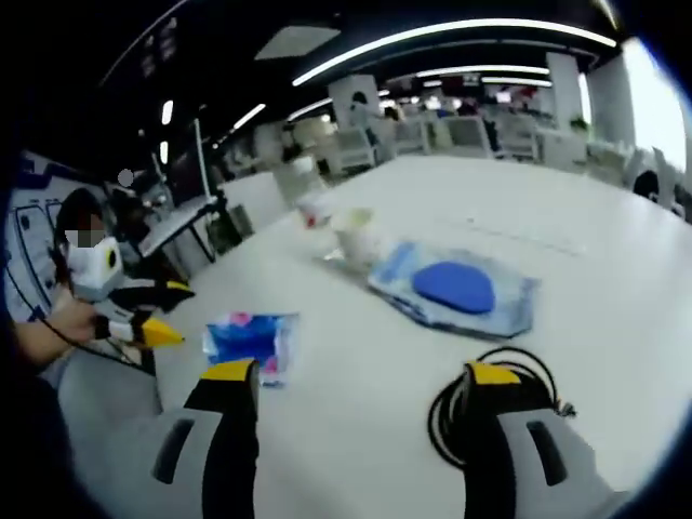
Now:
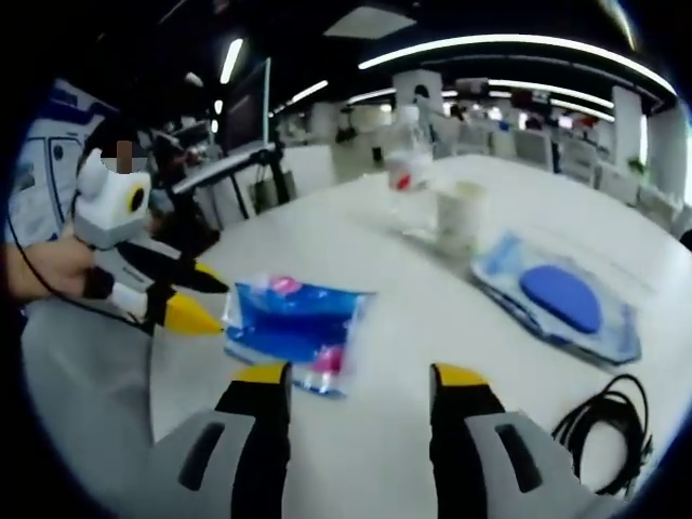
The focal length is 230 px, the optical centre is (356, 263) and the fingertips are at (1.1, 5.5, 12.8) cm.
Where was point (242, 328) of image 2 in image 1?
[217, 354]
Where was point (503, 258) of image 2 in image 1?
[398, 265]
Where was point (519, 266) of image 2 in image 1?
[415, 268]
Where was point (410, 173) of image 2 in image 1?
[314, 213]
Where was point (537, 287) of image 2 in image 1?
[426, 284]
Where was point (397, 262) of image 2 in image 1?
[317, 285]
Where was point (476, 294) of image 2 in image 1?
[375, 300]
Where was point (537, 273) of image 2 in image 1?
[429, 271]
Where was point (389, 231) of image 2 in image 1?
[313, 259]
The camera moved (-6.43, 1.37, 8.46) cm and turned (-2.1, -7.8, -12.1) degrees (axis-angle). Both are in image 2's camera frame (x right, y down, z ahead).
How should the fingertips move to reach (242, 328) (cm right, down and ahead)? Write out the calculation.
Same point in image 1: (217, 354)
Lens distortion: too large to triangulate
Estimated depth ≈ 19.2 cm
Right of the camera ≈ -10.8 cm
Down from the camera ≈ 6.1 cm
From the fingertips = (right, down, depth) − fingertips = (-10.8, 6.1, 19.2) − (1.1, 5.5, 12.8) = (-11.9, 0.6, 6.4) cm
Would closing now pinch that exact spot? no
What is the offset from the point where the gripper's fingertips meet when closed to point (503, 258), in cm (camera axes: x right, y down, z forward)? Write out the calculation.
Same point in image 1: (398, 265)
Lens distortion: too large to triangulate
Estimated depth ≈ 21.6 cm
Right of the camera ≈ 16.2 cm
Down from the camera ≈ -0.5 cm
From the fingertips = (right, down, depth) − fingertips = (16.2, -0.5, 21.6) − (1.1, 5.5, 12.8) = (15.1, -6.0, 8.8) cm
Would closing now pinch that exact spot? no
